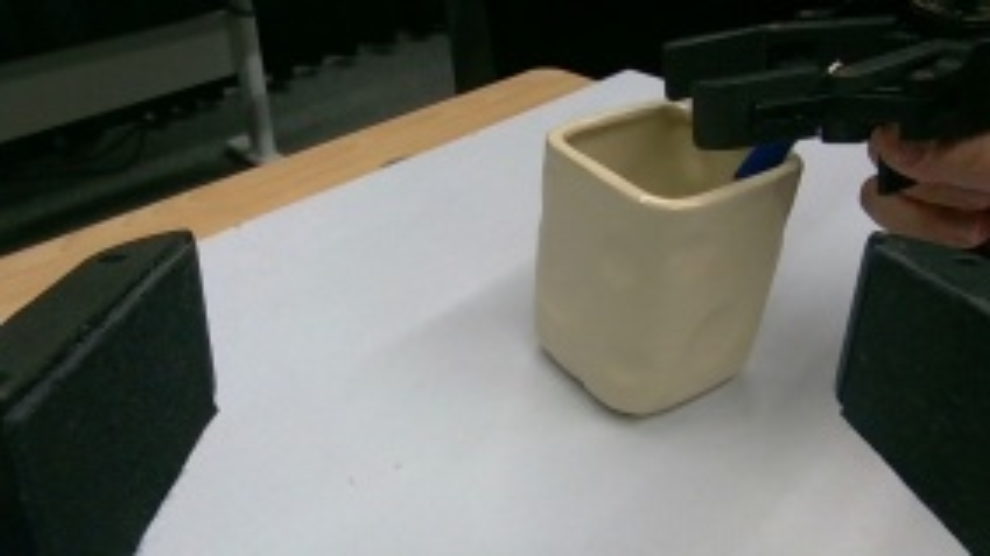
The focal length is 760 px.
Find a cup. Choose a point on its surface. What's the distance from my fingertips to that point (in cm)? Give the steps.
Where the fingertips would meet: pixel (505, 271), depth ≈ 10.8 cm
Cup: pixel (659, 229), depth ≈ 26.8 cm
Forward = object depth − fingertip depth = 26.8 − 10.8 = 16.0 cm
Right of the fingertips ≈ 6.1 cm
Down from the fingertips ≈ -2.2 cm
Distance = √(forward² + right² + down²) = √(16.0² + 6.1² + (-2.2)²) = 17.3 cm
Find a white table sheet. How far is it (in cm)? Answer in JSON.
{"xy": [449, 550], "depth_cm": 27.7}
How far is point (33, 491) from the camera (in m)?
0.059
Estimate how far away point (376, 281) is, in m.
0.417
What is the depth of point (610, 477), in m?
0.304
